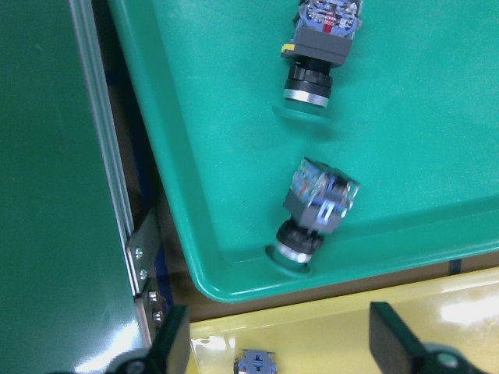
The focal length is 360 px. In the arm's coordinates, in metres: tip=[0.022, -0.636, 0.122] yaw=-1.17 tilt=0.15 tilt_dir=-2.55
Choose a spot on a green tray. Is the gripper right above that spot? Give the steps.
Green tray: pixel (413, 132)
Spot straight below the gripper: (262, 222)
Error right in the picture ≈ 0.109 m
Error up in the picture ≈ 0.067 m
Picture right, in the arm's axes = (cos(yaw), sin(yaw)) = (cos(-1.17), sin(-1.17)) = (0.390, -0.921)
Picture up, in the arm's axes = (-sin(yaw), cos(yaw)) = (0.921, 0.390)
Move = error right · picture right + error up · picture up = 0.109 · (0.390, -0.921) + 0.067 · (0.921, 0.390) = (0.104, -0.074) m
Goal = tip + move = (0.022, -0.636) + (0.104, -0.074) = (0.126, -0.710) m
Length of the move = √(0.104² + (-0.074)²) = 0.128 m
Lined up (within 0.02 m)? 0.128 ≥ 0.02, so no
